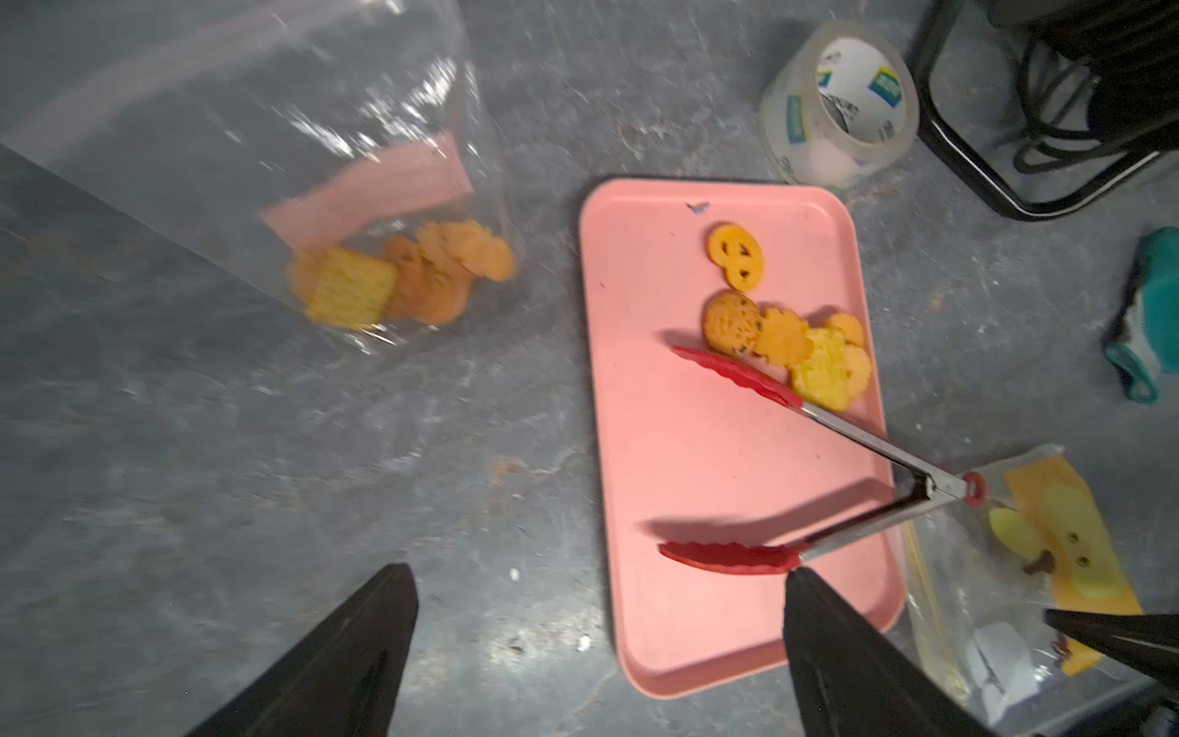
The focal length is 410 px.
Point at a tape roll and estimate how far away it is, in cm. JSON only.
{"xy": [841, 83], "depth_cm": 33.1}
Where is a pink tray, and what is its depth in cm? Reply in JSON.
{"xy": [718, 469], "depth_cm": 28.3}
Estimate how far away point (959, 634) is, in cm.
32.1
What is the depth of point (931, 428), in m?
0.338
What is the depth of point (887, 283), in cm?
34.2
